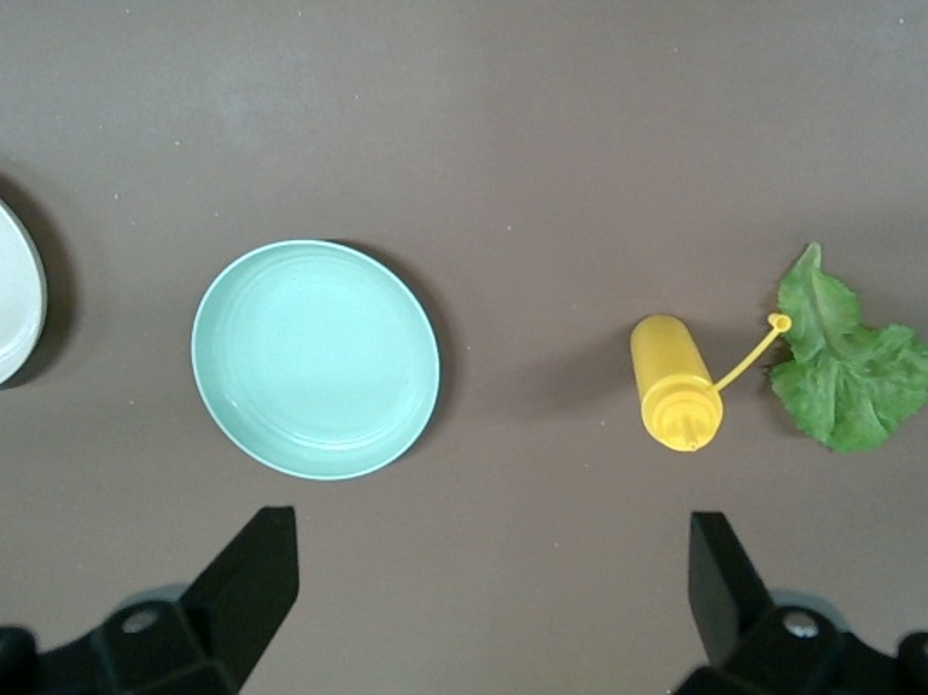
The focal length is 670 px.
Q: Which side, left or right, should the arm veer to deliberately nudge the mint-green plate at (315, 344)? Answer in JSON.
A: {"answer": "left"}
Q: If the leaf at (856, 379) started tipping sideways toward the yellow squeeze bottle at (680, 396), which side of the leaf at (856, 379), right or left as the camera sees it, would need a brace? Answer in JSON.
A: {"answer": "left"}
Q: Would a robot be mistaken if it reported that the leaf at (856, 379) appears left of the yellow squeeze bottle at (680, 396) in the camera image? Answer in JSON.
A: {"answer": "yes"}
